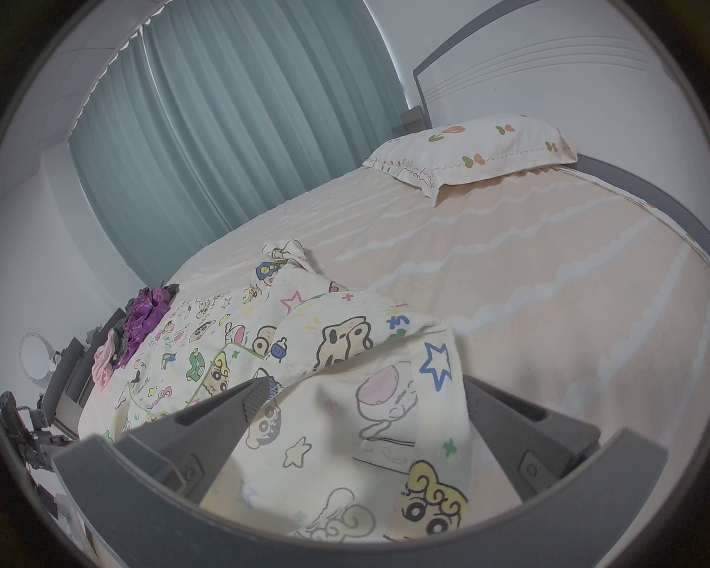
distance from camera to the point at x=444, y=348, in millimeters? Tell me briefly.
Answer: In camera coordinates, the point at x=444, y=348 has a depth of 95 mm.
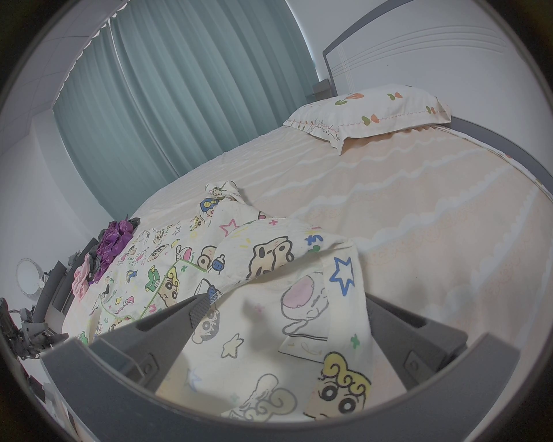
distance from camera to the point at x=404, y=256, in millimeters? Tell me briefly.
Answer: In camera coordinates, the point at x=404, y=256 has a depth of 94 mm.
